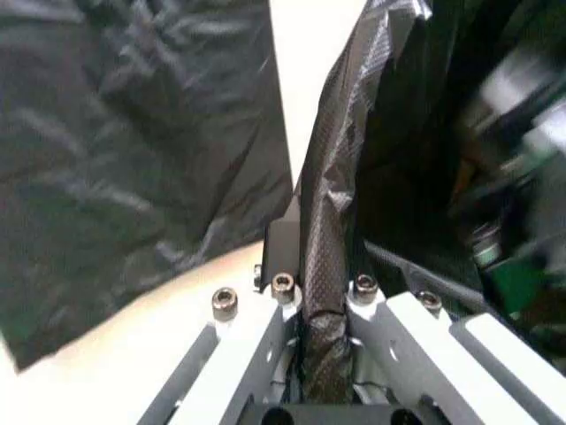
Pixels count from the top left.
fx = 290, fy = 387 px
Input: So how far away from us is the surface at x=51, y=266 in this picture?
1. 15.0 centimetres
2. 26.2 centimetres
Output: 2
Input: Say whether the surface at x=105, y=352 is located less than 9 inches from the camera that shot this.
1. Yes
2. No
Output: 2
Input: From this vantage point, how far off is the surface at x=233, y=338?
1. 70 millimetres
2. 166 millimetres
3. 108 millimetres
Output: 1
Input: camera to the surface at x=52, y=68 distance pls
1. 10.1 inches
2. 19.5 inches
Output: 1
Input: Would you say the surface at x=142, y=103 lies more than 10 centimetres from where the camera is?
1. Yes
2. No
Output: 1
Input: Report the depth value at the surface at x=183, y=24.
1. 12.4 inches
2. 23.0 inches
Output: 1
